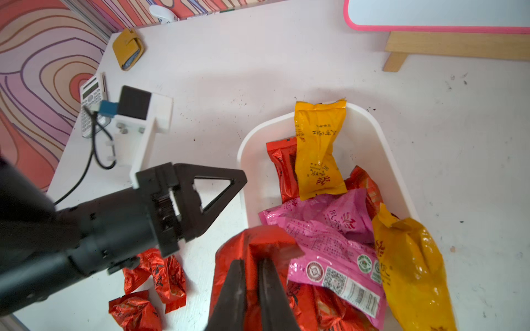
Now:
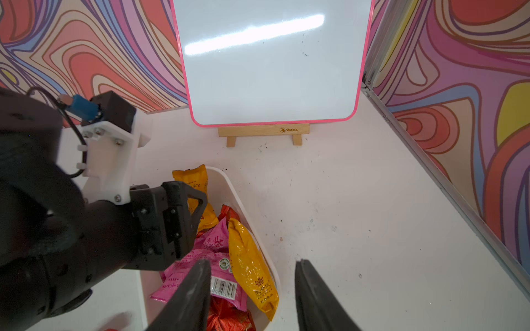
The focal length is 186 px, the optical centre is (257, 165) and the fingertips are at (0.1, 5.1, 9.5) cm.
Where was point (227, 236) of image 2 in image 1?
[362, 218]
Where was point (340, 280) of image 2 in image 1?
out of view
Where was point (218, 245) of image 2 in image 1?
[348, 226]
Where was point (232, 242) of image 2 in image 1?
[410, 258]
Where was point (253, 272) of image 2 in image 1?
[431, 315]
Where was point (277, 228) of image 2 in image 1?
[449, 230]
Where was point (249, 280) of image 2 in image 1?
[420, 323]
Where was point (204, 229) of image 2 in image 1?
[325, 195]
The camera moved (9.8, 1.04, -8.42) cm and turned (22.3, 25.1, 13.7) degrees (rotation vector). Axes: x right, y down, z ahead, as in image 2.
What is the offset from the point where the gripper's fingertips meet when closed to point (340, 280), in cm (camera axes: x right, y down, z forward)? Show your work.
Match in image 1: out of view, so can't triangulate
Depth ≈ 28.8 cm
Right of the camera ≈ 13.0 cm
Down from the camera ≈ 16.7 cm
Offset = (right, down, depth) - fingertips = (13.0, 16.7, 28.8) - (0.1, 5.1, 9.5) = (12.9, 11.6, 19.3) cm
Between the fingers? no
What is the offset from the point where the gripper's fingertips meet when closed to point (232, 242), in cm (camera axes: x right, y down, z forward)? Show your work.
Match in image 1: (410, 258)
Lens distortion: small
Without the rotation = (410, 258) rotated by (-22.3, -25.1, -13.7) degrees = (348, 297)
Disparity in x = 348 - 232 = 116 px
Pixels from centre = 348 - 257 = 91 px
Depth = (focal length · move right - pixels from centre · move ahead) / disparity = (186 · 9.8 - 91 · (-8.42)) / 116 = (1822.8 - (-766.22)) / 116 = 2589.02 / 116 = 22.3 cm
Right of the camera ≈ -3.0 cm
Down from the camera ≈ 8.7 cm
Offset = (right, down, depth) - fingertips = (-3.0, 8.7, 22.3) - (0.1, 5.1, 9.5) = (-3.1, 3.6, 12.8) cm
Between the fingers? no
